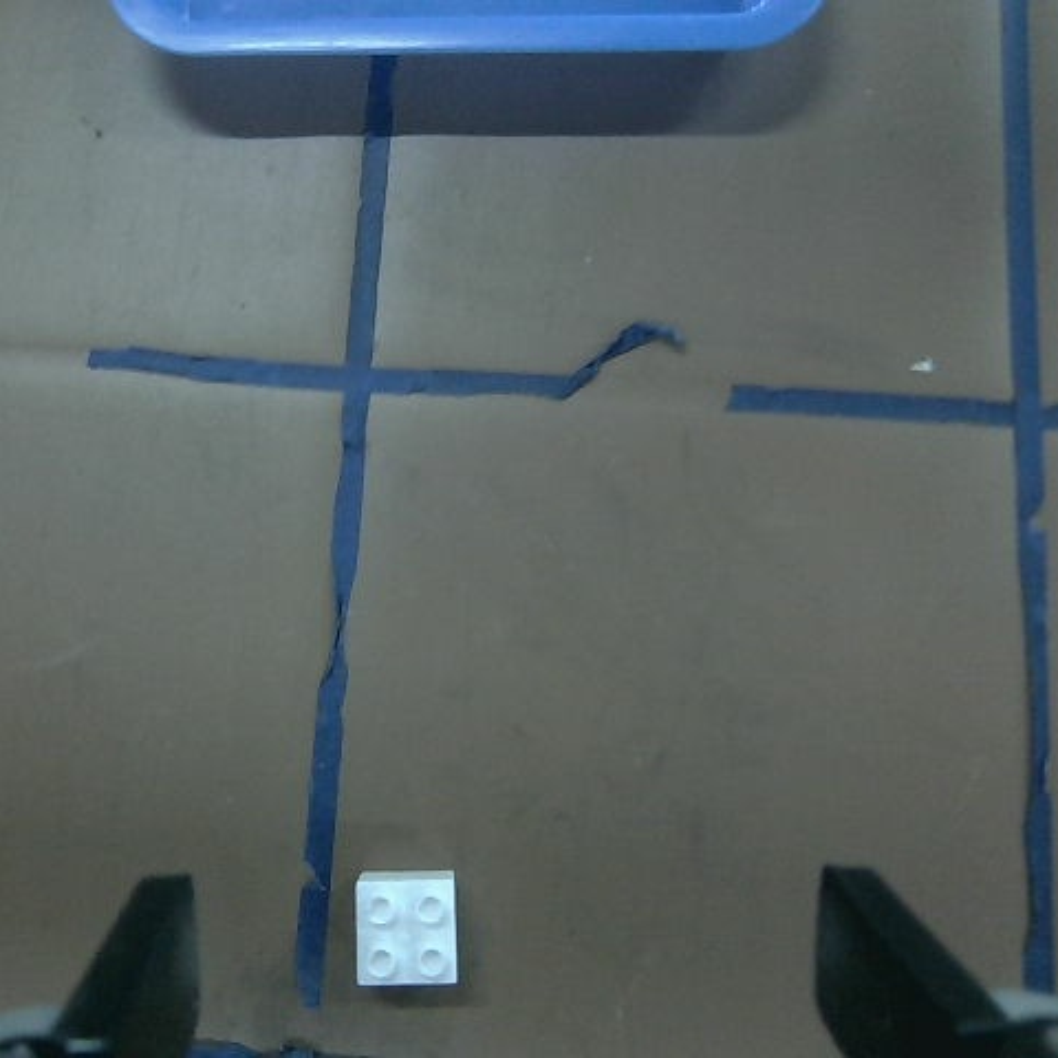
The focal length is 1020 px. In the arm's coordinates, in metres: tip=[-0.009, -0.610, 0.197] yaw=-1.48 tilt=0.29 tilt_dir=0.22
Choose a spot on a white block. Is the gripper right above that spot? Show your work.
White block: pixel (404, 904)
Going straight down, the gripper lands at: (487, 809)
Offset right in the image ~ -0.028 m
Offset up in the image ~ -0.028 m
Image right, in the arm's axes = (cos(yaw), sin(yaw)) = (cos(-1.48), sin(-1.48)) = (0.091, -0.996)
Image up, in the arm's axes = (-sin(yaw), cos(yaw)) = (0.996, 0.091)
Move = offset right * image right + offset up * image up = -0.028 * (0.091, -0.996) + (-0.028) * (0.996, 0.091) = (-0.030, 0.025) m
New position = tip + move = (-0.009, -0.610) + (-0.030, 0.025) = (-0.039, -0.585) m
Distance to move = sqrt((-0.030)**2 + 0.025**2) = 0.039 m
Lined up (within 0.02 m)? 0.039 >= 0.02, so no
